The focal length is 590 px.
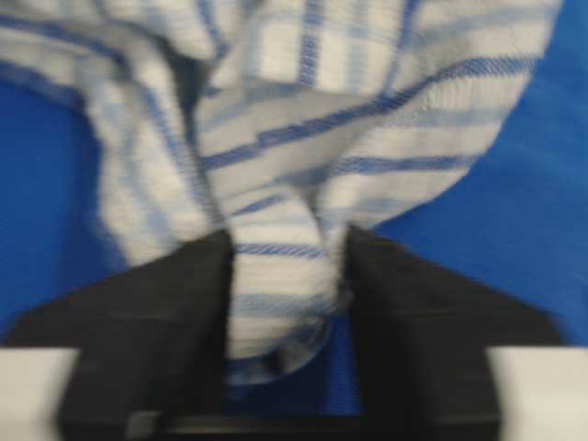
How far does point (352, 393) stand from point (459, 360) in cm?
7.1

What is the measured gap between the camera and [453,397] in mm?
81

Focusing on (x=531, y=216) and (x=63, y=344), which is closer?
(x=63, y=344)

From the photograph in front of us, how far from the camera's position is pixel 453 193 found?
0.167 metres

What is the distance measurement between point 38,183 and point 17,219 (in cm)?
1.1

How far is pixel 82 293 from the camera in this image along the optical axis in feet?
0.347

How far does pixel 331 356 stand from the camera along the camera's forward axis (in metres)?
0.156

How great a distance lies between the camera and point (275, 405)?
0.153 m

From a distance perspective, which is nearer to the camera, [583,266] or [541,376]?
[541,376]

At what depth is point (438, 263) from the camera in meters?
0.126

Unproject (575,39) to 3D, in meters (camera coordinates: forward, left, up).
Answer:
(0.178, -0.089, 0.054)

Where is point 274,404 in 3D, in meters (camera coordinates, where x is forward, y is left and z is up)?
(0.153, 0.002, -0.049)

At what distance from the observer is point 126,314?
10.0cm

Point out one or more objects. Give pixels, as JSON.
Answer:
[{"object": "towel", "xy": [367, 111]}]

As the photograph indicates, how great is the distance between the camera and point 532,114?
17.2cm

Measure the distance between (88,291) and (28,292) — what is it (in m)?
0.011

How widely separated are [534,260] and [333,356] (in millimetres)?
63

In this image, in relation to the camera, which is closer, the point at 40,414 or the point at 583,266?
the point at 40,414
